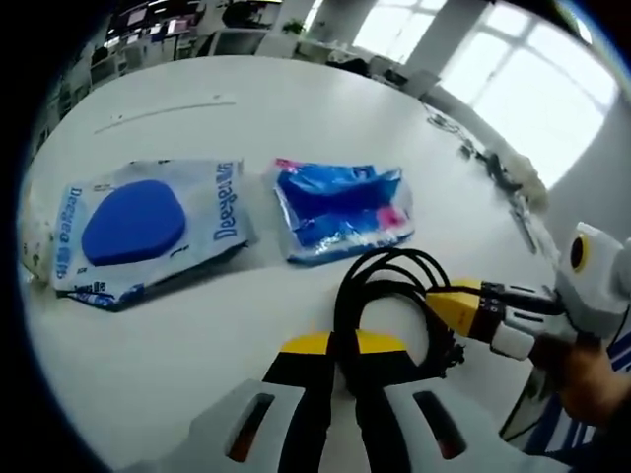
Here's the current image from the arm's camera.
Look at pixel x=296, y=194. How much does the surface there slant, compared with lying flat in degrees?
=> about 62°
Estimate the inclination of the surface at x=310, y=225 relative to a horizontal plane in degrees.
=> about 11°
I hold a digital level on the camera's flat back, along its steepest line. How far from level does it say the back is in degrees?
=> about 37°
